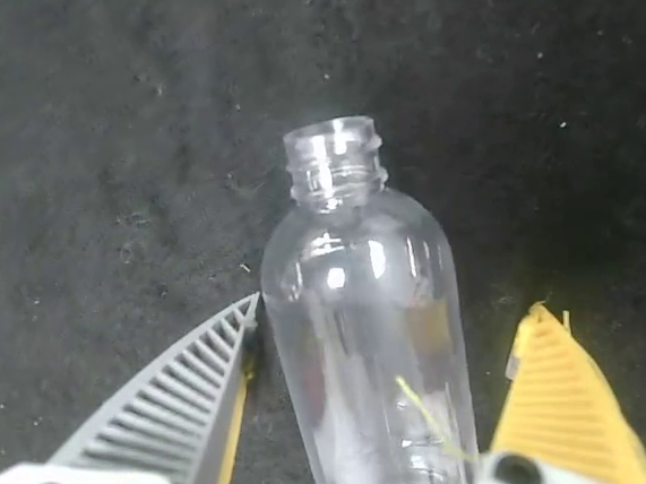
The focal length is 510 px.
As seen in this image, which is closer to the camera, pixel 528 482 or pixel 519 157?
pixel 528 482

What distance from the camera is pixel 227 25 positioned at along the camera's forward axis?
11.8 cm

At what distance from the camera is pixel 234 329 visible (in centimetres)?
11.7

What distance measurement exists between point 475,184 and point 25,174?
117mm

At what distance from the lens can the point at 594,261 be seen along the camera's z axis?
4.96 inches

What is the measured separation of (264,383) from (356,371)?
0.182ft

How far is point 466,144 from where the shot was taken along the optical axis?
120 millimetres

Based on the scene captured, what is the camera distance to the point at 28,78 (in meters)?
0.128

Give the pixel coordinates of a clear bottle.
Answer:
(367, 314)

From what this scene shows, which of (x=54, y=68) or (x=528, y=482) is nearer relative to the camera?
(x=528, y=482)

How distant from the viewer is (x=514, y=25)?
11.1 cm

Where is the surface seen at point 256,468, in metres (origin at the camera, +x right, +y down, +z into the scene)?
(-0.021, 0.072, 0.163)

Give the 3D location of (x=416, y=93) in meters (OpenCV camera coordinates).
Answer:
(0.022, -0.034, 0.118)

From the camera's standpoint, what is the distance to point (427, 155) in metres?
0.123

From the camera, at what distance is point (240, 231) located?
0.135 m

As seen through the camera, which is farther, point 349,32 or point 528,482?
point 349,32

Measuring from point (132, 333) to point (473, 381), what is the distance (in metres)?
0.098

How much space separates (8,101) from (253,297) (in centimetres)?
8.1
